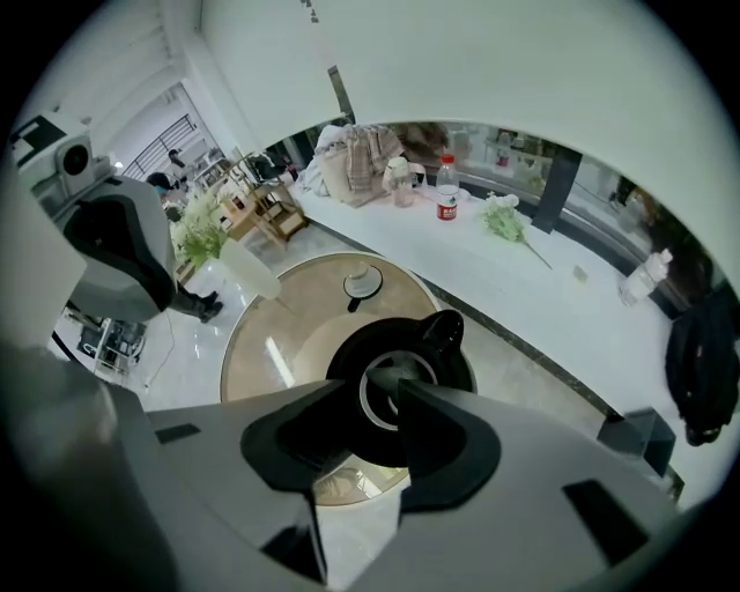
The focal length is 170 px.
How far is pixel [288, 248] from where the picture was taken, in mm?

1503

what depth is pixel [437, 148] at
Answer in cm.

77.1

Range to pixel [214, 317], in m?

1.290

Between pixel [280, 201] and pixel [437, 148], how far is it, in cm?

180.5

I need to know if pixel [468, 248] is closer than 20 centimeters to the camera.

No.

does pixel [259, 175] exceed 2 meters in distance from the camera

No.

